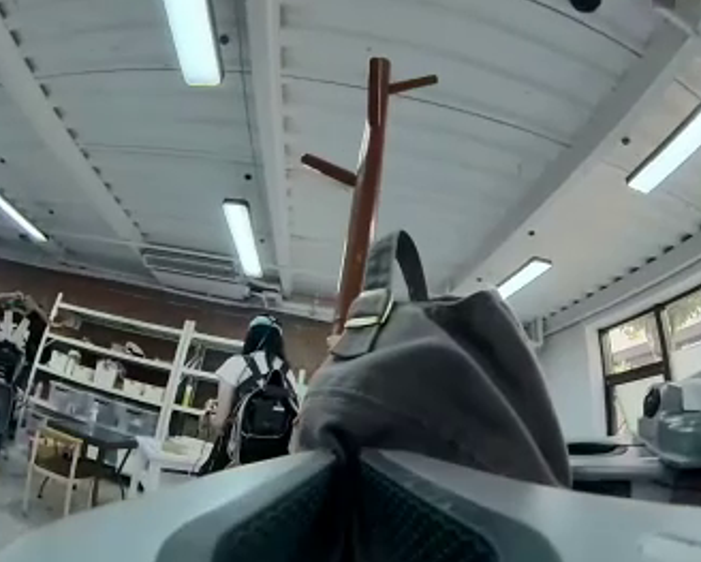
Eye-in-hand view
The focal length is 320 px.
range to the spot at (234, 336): 4.08 meters
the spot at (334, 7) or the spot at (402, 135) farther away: the spot at (402, 135)
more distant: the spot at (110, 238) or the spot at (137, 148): the spot at (110, 238)
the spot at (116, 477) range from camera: 2.28 meters
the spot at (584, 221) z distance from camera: 2.41 meters
